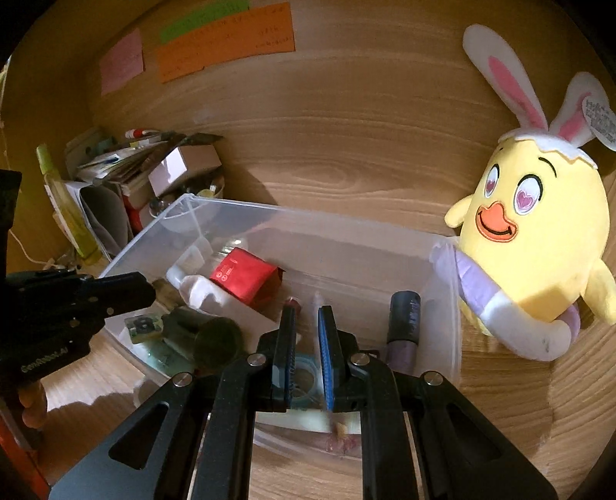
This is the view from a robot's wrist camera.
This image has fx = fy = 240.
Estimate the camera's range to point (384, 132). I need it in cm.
21.5
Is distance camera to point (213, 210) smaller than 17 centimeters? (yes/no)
no
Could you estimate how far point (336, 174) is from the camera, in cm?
26.6
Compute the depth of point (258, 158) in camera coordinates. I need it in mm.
282
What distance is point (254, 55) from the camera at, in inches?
7.4
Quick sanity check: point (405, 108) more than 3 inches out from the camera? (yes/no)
yes
